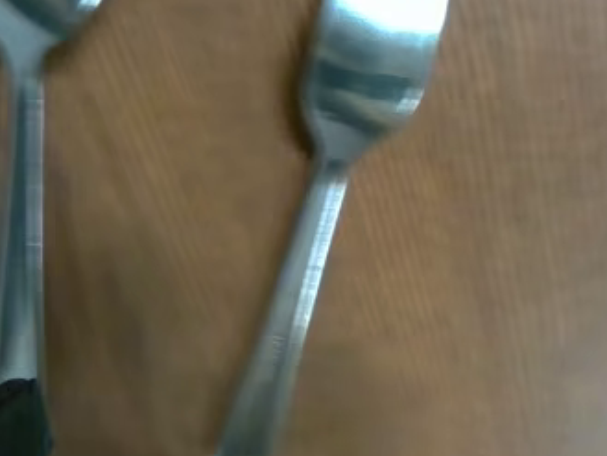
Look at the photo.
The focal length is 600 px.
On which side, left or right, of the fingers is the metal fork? right
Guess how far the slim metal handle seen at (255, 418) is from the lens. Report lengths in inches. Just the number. 7.6
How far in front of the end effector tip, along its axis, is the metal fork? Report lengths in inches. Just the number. 3.1
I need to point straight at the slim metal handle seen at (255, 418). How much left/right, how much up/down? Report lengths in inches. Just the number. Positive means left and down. [+0.9, +3.0]
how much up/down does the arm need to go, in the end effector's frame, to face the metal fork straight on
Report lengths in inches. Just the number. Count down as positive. -2.0
